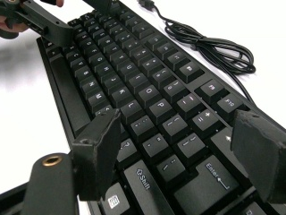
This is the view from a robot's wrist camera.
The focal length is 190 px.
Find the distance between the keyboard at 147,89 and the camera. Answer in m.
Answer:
0.160 metres
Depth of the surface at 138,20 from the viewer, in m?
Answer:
0.231 metres
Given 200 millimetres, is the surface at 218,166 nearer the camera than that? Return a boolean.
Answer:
true
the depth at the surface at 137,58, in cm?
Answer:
18.8 centimetres
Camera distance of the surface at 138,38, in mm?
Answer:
215 millimetres
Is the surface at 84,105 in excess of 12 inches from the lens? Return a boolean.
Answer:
false
